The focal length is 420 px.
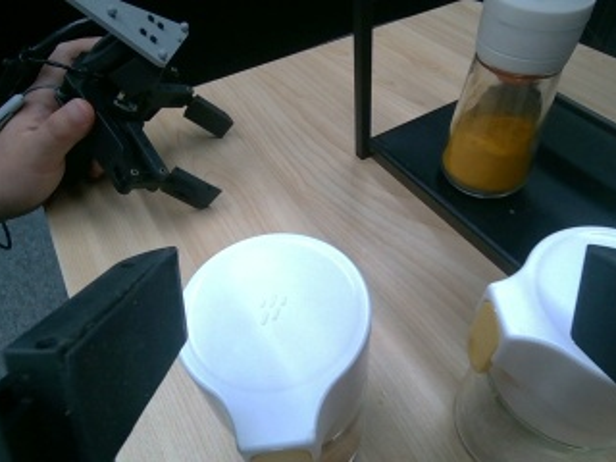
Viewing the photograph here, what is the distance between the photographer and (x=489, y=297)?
4.89 inches

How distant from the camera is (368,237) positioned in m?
0.310

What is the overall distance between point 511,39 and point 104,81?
261 mm

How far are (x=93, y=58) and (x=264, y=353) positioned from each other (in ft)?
0.827

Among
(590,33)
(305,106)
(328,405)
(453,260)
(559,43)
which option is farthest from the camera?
(590,33)

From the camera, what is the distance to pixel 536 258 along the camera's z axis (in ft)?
0.425

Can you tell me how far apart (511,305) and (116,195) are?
331mm

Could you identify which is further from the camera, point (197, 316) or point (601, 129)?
point (601, 129)

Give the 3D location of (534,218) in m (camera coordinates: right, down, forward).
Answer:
(0.164, -0.009, 0.291)

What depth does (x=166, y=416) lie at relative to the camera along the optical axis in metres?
0.237

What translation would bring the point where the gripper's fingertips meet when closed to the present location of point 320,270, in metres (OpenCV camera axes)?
(-0.012, 0.006, 0.023)

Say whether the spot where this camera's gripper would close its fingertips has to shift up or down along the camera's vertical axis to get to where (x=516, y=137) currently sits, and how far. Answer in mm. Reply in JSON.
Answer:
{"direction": "up", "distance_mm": 67}

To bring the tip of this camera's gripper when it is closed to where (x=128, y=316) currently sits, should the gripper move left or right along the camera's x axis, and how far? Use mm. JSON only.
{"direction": "left", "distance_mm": 45}

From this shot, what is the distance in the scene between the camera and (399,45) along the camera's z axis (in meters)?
0.509

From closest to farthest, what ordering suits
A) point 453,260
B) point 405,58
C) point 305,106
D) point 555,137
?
1. point 453,260
2. point 555,137
3. point 305,106
4. point 405,58

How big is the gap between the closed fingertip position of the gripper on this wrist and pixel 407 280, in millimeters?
181

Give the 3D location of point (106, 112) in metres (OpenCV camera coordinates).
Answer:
(-0.138, -0.081, 0.296)

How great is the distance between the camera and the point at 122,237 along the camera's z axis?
1.079 ft

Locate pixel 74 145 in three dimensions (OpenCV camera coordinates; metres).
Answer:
(-0.162, -0.060, 0.302)

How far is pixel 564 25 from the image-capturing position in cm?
20.8

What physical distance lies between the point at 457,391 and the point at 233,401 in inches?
6.39

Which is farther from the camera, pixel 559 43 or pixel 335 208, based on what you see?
pixel 335 208

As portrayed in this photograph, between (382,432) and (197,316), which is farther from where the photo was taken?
(382,432)

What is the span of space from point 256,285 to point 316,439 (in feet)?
0.161

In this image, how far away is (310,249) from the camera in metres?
0.140

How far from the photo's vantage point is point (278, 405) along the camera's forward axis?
10.8 cm

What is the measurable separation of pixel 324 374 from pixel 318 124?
1.080ft
